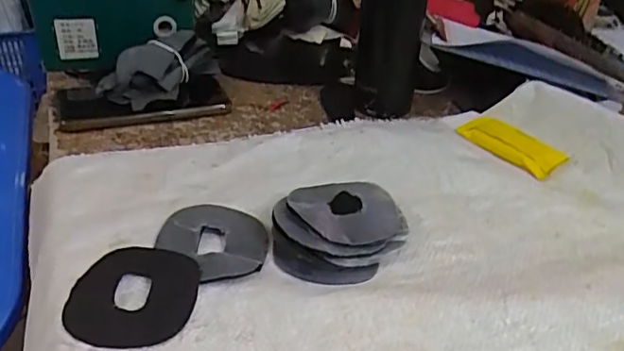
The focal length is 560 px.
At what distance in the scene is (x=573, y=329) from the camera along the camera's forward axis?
35.0 cm

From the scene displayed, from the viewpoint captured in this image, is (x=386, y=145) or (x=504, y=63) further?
(x=504, y=63)

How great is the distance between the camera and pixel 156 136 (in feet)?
1.72

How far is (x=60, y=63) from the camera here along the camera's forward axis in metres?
0.63

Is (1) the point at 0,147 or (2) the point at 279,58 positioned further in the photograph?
(1) the point at 0,147

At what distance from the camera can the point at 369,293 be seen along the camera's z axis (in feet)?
1.21

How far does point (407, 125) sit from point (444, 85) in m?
0.15

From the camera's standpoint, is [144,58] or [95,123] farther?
[144,58]

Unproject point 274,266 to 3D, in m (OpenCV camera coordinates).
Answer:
(-0.026, 0.063, 0.388)

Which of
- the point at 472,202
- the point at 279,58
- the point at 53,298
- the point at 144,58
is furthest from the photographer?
the point at 279,58

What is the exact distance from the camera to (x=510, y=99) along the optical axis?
600 mm

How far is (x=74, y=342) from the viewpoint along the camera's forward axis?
12.63 inches

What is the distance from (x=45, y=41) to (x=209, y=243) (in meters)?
0.36

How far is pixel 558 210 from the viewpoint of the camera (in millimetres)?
475

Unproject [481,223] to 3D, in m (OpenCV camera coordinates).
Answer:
(0.137, 0.039, 0.453)

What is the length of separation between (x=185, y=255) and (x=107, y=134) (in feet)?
0.64

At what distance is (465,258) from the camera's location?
0.42m

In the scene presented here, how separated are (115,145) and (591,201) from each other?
429mm

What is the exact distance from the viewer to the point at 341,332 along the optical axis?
1.124 feet

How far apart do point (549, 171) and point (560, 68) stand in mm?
182

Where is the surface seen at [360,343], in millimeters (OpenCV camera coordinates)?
(30, 103, 340)

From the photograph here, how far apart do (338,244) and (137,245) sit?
0.14 m

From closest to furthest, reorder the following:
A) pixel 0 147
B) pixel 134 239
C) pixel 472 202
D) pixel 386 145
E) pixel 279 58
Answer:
pixel 134 239, pixel 472 202, pixel 386 145, pixel 279 58, pixel 0 147
